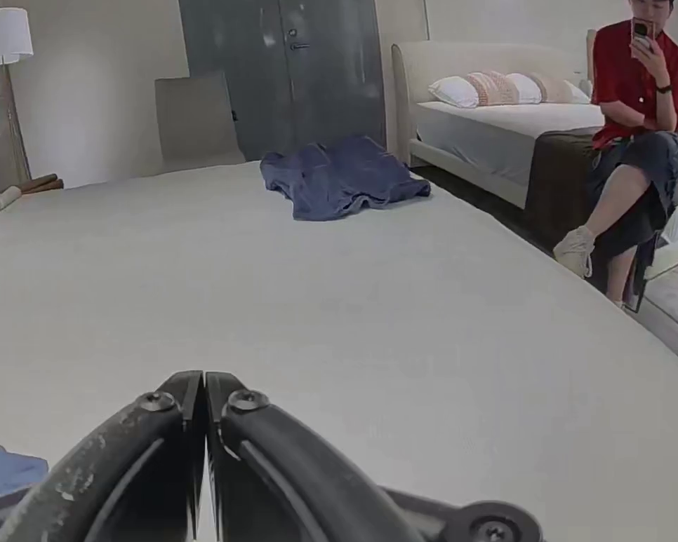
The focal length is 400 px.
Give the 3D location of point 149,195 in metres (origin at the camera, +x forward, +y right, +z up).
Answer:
(0.976, -0.506, 0.200)

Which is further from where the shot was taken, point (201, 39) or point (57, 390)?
point (201, 39)

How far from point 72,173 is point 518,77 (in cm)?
341.3

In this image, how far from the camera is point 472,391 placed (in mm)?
392

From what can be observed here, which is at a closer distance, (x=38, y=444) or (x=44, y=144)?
(x=38, y=444)

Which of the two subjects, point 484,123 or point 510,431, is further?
point 484,123

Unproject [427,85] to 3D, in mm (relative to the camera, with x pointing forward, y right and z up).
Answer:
(2695, 707, 1292)

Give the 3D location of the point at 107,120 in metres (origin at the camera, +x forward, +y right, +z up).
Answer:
(2.294, -1.572, 1.050)

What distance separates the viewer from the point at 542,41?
306.8 cm

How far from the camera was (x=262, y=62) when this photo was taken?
2516 millimetres

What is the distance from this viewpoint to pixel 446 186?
2564 millimetres

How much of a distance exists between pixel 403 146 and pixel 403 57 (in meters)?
0.684

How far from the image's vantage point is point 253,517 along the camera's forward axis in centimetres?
7.9

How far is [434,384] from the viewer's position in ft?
1.322

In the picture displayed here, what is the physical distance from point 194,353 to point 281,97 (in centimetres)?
262.3

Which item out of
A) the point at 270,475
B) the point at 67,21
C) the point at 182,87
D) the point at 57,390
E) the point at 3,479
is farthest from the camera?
the point at 67,21

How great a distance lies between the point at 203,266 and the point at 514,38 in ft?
11.714

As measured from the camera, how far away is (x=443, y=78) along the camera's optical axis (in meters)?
2.692

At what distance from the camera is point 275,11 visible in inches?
93.71

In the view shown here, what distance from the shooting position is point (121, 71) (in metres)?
2.189

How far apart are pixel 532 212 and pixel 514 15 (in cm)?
228.9

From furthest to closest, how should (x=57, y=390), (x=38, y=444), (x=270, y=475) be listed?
1. (x=57, y=390)
2. (x=38, y=444)
3. (x=270, y=475)

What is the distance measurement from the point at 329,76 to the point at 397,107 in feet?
1.906
